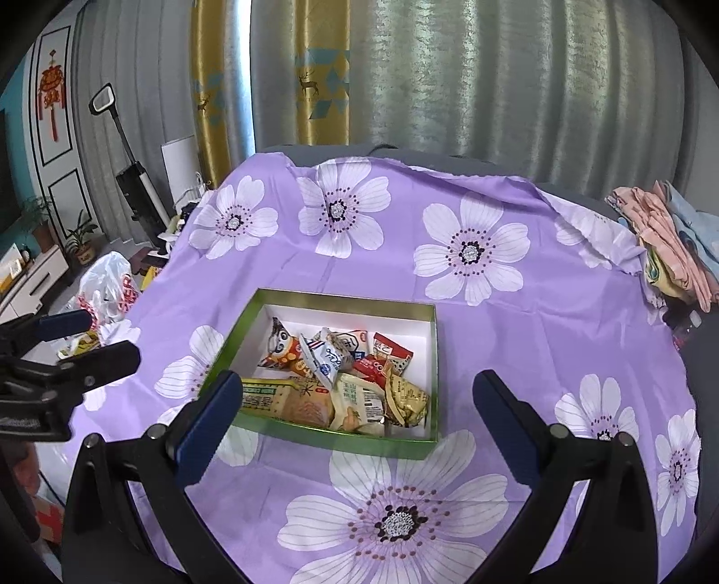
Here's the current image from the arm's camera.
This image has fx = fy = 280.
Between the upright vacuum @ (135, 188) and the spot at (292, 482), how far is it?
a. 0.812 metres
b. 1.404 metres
b
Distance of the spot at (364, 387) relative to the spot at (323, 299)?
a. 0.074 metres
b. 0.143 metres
b
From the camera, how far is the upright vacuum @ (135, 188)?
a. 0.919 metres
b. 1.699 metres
a
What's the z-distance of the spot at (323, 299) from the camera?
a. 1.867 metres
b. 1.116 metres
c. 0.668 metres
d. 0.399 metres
d
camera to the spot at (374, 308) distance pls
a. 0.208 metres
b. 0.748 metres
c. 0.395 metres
c
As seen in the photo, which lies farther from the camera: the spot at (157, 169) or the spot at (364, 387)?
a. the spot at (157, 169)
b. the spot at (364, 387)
a
